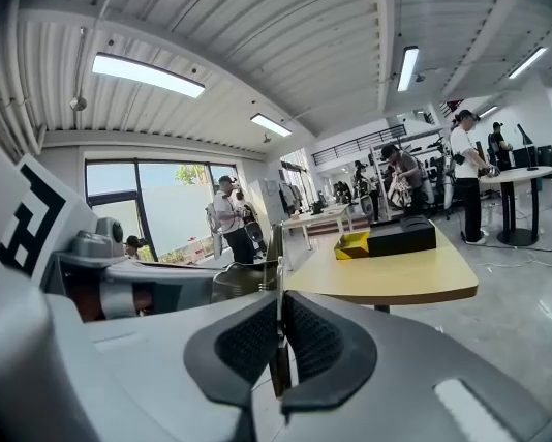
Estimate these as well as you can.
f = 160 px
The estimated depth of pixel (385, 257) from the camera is 2.8ft.
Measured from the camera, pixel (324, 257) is 4.0ft away.
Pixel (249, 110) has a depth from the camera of 14.0ft.
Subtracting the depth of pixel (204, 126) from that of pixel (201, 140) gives 2.5ft.
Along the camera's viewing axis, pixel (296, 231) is 27.5ft out.
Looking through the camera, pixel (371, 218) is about 19.0ft away.
